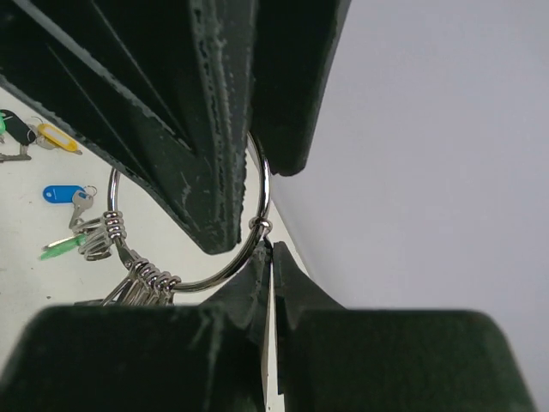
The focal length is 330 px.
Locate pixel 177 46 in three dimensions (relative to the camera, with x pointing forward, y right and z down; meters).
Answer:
(0.067, -0.020, -0.032)

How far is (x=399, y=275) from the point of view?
66.2cm

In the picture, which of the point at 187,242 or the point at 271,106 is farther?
the point at 187,242

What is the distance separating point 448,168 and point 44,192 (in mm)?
608

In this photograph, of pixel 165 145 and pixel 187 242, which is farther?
pixel 187 242

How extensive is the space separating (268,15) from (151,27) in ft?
0.177

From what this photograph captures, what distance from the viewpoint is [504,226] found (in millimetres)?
555

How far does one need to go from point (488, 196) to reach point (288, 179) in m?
0.382

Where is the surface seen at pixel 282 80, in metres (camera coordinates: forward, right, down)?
(0.117, 0.002, -0.045)

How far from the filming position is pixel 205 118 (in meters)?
0.075

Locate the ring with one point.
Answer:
(263, 184)

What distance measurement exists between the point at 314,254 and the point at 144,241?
0.396m

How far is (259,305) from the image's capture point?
81mm

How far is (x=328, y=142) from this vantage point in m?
0.682

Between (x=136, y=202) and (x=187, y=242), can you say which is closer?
(x=136, y=202)

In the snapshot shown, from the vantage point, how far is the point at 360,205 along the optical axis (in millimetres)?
674

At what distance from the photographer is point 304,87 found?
115 millimetres

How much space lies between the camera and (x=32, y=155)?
39.9 centimetres
